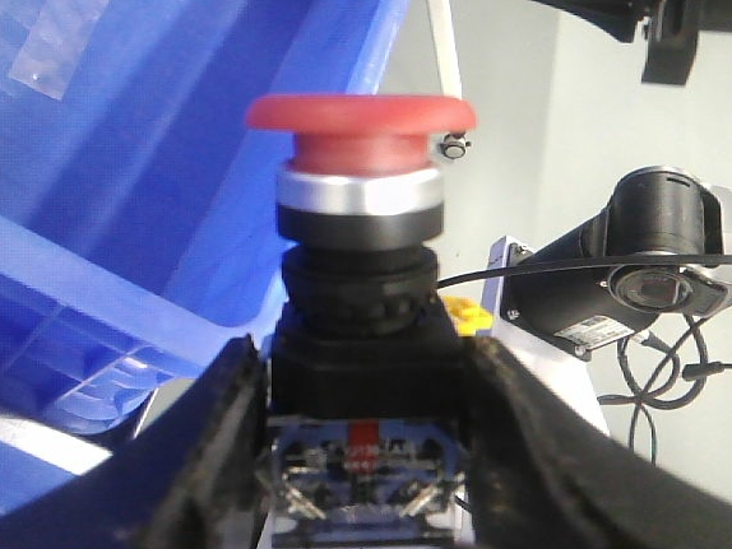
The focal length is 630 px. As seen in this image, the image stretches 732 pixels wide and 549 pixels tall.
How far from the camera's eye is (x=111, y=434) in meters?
0.304

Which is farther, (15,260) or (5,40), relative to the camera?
(5,40)

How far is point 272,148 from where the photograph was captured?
0.354 metres

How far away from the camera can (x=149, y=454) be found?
0.248ft

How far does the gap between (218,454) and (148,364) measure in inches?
5.47

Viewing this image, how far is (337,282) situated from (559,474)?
4.4cm

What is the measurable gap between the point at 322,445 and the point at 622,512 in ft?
0.178

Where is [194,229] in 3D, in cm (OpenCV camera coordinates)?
(-10.4, -2.7, 38.0)

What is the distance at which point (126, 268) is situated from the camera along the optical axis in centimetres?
34.7

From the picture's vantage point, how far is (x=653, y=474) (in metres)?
0.071

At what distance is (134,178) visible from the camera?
36.9cm

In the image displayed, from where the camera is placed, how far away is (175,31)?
42.5cm

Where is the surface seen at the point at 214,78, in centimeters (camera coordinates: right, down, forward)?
(-10.5, -13.7, 43.2)

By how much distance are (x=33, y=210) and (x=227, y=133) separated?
13.7 centimetres

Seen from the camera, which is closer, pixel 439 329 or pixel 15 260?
pixel 439 329

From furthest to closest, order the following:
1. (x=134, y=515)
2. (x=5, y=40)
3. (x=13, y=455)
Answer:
(x=5, y=40) > (x=13, y=455) > (x=134, y=515)

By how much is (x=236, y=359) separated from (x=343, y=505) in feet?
0.102

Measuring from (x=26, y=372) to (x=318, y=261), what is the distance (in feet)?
0.639

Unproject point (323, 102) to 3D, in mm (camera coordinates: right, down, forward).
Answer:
(-6, -26, 92)

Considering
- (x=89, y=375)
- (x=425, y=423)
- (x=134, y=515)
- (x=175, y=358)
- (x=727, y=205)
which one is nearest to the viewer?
(x=134, y=515)

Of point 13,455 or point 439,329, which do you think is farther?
point 13,455

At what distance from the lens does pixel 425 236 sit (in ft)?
0.334

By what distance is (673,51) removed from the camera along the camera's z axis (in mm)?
299
